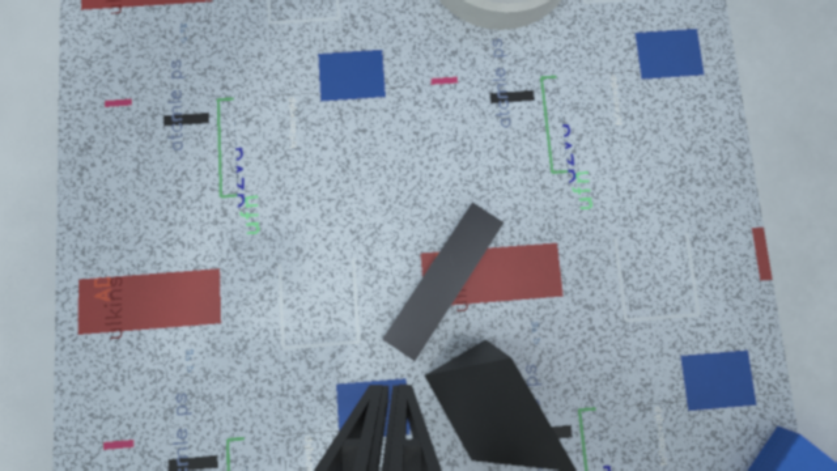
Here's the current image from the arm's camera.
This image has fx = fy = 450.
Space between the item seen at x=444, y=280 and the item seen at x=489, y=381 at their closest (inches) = 0.4
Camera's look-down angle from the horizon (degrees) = 83
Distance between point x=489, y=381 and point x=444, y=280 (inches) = 2.4
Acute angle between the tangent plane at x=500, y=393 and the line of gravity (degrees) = 31
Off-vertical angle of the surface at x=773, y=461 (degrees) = 1
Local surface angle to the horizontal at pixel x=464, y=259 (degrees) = 0
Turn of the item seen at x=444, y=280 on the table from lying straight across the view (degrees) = 57
